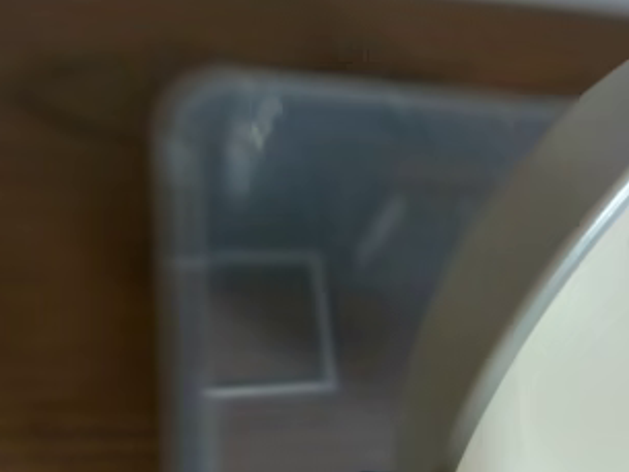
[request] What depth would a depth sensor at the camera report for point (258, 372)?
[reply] 0.342 m
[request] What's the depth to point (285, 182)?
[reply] 0.295 m
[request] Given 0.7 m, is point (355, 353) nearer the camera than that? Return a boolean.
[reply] true
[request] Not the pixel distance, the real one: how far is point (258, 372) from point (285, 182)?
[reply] 0.105 m
